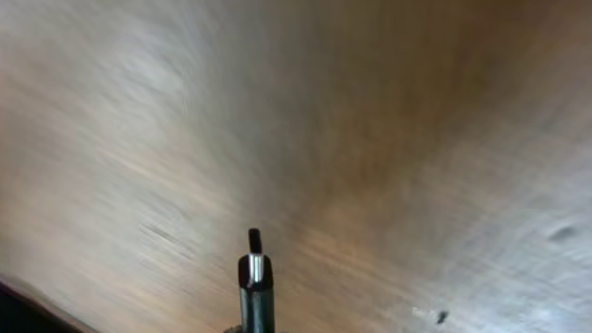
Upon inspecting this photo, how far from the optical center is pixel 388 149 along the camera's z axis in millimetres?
78

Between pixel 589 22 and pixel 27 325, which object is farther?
pixel 27 325

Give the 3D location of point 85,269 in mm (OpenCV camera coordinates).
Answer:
(-82, 40, 164)

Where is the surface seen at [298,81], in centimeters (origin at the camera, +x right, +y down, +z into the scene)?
(0.0, -1.5, 7.8)

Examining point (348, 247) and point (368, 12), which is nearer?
point (368, 12)

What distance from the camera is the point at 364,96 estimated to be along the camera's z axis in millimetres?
74

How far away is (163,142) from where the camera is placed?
4.03 inches

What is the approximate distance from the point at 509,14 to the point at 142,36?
6.4 centimetres

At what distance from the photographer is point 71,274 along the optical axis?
0.174 meters

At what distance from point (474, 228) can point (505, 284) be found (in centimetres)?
1.4

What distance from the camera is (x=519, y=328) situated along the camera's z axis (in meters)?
0.089

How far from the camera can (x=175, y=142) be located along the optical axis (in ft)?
0.330

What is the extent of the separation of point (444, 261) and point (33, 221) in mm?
147

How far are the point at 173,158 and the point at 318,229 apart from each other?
38mm

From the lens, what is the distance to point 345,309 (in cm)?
10.9

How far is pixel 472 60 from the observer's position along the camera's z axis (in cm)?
6.4

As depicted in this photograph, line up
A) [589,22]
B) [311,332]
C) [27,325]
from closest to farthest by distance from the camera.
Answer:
[589,22]
[311,332]
[27,325]

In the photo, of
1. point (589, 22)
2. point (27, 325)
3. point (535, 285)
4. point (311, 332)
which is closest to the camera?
point (589, 22)

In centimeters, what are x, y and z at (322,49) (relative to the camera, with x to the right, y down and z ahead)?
(0.4, -1.9, 7.3)

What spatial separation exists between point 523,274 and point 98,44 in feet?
0.313

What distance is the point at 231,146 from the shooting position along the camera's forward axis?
9.4cm

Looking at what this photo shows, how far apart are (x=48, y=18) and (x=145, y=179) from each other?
4.3cm

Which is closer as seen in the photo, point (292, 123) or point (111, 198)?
point (292, 123)
